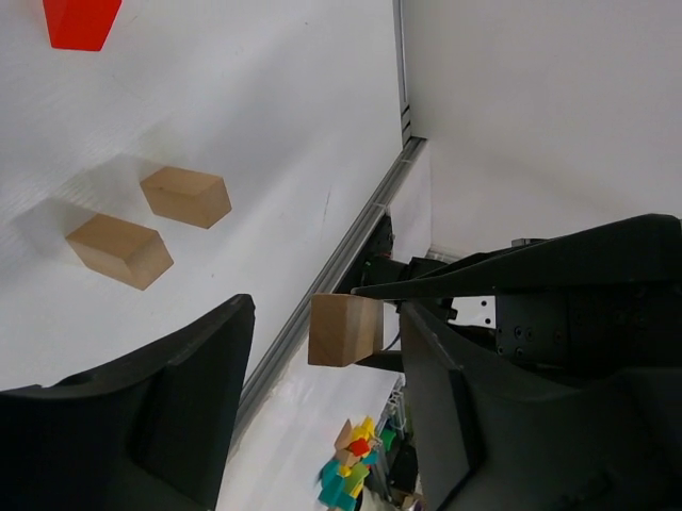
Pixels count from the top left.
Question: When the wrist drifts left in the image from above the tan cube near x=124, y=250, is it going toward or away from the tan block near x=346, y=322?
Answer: away from

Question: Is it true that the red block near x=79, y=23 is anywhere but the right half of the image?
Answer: yes

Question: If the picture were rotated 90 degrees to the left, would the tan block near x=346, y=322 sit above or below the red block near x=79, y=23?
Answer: above

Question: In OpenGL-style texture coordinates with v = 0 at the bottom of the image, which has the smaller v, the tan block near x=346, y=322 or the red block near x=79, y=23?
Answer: the tan block

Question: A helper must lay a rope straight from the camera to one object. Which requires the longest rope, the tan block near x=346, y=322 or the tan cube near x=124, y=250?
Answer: the tan cube

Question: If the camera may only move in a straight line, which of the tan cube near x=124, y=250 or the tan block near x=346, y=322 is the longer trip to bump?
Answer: the tan cube

